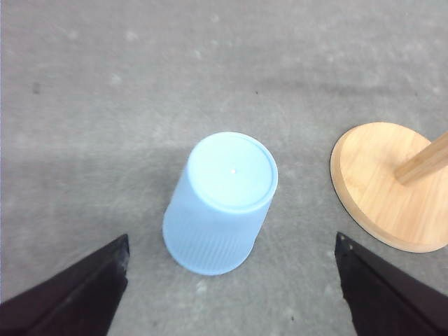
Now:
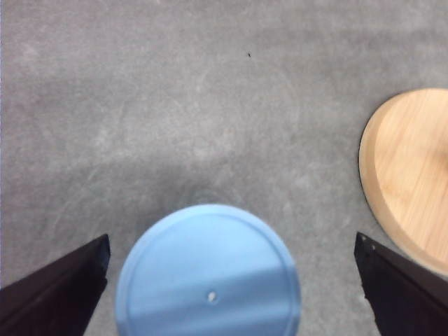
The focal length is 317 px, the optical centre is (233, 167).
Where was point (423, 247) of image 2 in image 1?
[375, 221]
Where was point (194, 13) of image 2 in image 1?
[222, 65]
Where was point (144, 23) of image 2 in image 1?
[189, 68]
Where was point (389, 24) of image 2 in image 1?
[355, 82]
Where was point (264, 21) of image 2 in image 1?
[268, 73]
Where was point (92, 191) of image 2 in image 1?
[148, 163]
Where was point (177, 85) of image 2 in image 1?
[208, 106]
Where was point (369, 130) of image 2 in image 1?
[338, 145]
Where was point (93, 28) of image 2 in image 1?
[156, 69]
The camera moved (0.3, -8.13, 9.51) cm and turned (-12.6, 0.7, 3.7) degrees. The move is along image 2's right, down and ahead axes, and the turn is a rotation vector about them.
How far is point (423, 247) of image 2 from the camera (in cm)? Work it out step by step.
Match in image 1: (375, 221)
Lens distortion: small
Corrected for the turn = (375, 221) rotated by (12.6, -0.7, -3.7) degrees = (370, 142)
Parallax in y = 142 - 247 = -105 px
Pixels from centre = 142 - 167 = -25 px
Depth = (focal length * move down - pixels from centre * move ahead) / parallax = (317 * (-8.13) - (-25) * 9.51) / (-105) = (-2577.21 - (-237.75)) / (-105) = -2339.46 / (-105) = 22.3 cm
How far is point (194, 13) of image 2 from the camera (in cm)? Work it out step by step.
Match in image 1: (222, 65)
Lens distortion: small
Corrected for the turn = (222, 65) rotated by (12.6, -0.7, -3.7) degrees = (207, -18)
Parallax in y = -18 - 13 = -31 px
Pixels from centre = -18 - 167 = -185 px
Depth = (focal length * move down - pixels from centre * move ahead) / parallax = (317 * (-8.13) - (-185) * 9.51) / (-31) = (-2577.21 - (-1759.35)) / (-31) = -817.86 / (-31) = 26.4 cm
